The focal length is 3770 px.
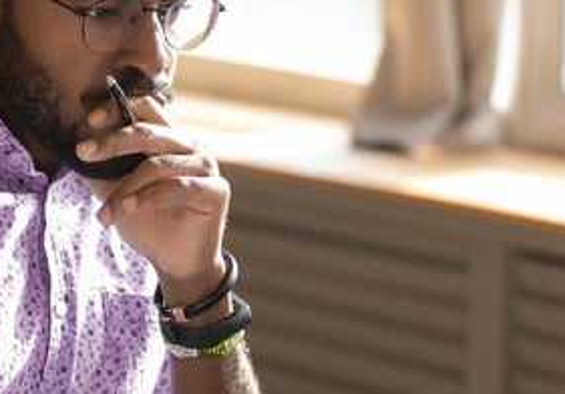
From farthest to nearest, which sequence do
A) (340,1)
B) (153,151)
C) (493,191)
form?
(340,1) → (493,191) → (153,151)

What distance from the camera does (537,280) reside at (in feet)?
17.5

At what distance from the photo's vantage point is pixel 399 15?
19.6ft

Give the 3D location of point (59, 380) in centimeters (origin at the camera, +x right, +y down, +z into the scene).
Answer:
(-20, 16, 329)

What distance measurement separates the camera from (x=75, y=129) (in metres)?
3.16

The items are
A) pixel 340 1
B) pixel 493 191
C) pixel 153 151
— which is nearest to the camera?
pixel 153 151

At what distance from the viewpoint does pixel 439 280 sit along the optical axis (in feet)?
18.2

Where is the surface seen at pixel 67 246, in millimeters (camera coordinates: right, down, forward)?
(-191, 44, 3344)

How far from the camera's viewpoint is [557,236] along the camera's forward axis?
5.24 m

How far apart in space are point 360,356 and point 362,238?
0.19 metres

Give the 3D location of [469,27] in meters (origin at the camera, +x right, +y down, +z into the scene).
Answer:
(0.30, -0.27, 5.97)

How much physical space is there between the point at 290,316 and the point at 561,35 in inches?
24.4

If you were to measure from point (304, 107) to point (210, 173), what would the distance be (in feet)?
11.6

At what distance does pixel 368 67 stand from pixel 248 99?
0.33 metres

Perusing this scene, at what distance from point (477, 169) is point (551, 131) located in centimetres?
24

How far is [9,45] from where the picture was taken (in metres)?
3.22

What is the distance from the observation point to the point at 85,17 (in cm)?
315

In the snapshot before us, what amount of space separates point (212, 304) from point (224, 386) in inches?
3.4

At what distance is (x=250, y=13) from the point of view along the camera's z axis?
6.97 metres

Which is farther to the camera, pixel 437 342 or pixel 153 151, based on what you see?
pixel 437 342

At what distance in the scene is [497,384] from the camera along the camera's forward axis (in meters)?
5.44
